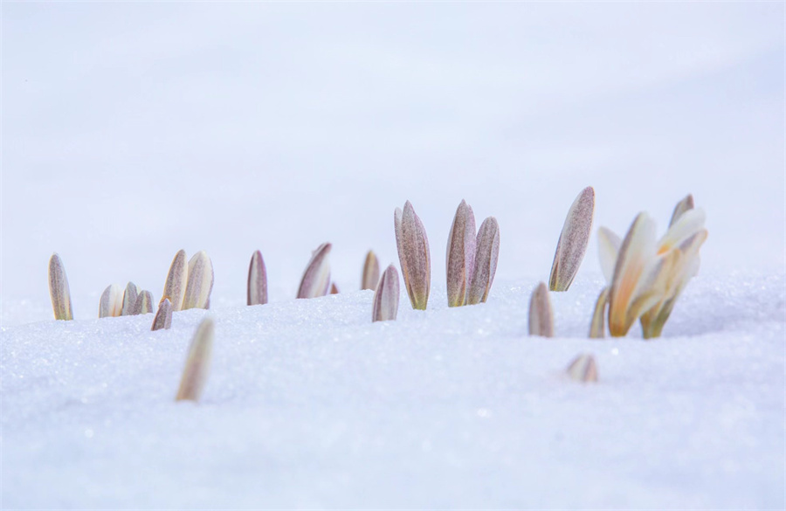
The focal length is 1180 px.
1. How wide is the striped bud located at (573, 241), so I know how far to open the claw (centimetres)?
1.0 centimetres.
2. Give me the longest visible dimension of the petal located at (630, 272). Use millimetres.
36 millimetres.
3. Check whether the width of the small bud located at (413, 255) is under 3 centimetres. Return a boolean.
True
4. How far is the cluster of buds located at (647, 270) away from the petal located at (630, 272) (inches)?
0.2 inches.
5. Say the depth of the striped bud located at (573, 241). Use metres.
0.432 metres.
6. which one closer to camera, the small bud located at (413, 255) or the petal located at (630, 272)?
The petal.
